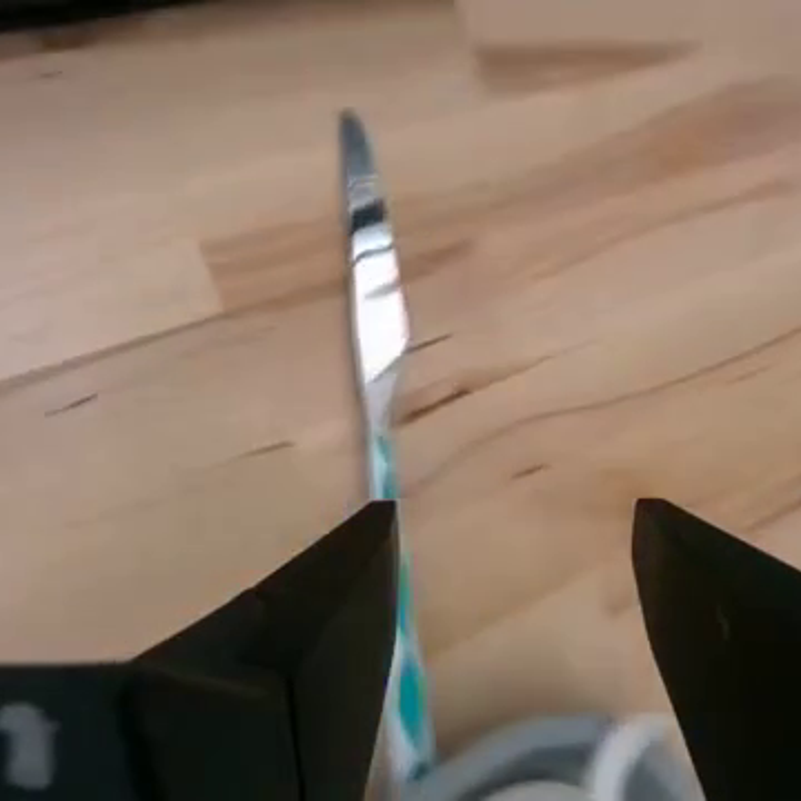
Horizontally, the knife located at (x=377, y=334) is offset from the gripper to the left.
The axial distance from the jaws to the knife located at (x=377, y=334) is 0.138 metres.
